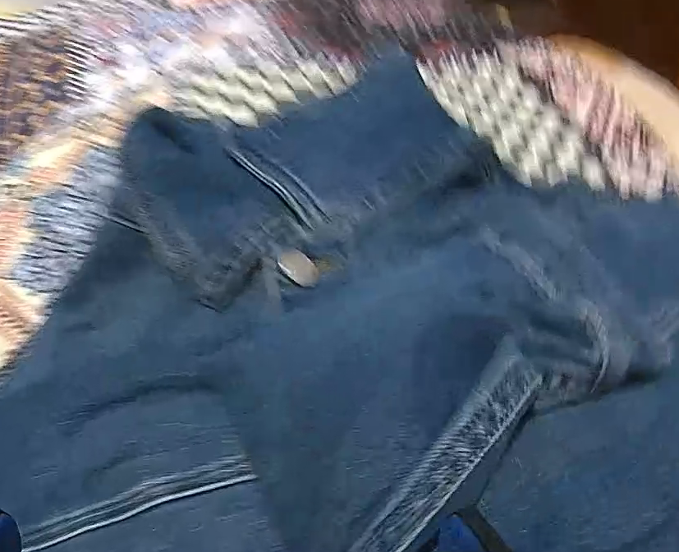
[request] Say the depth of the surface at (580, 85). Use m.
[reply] about 0.366 metres
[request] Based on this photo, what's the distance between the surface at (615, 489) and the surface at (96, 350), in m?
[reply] about 0.241 metres
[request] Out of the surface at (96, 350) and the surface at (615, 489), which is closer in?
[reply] the surface at (615, 489)
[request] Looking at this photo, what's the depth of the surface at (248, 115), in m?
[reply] about 0.307 metres
